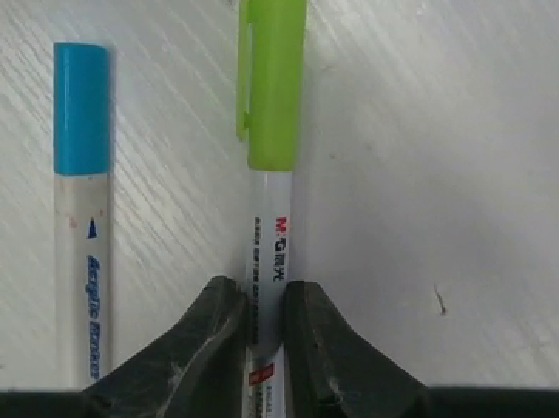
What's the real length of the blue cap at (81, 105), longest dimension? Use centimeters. 3.0
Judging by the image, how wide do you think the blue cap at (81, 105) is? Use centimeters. 1.2
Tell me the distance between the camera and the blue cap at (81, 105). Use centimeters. 13.9
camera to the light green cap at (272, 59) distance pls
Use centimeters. 13.1
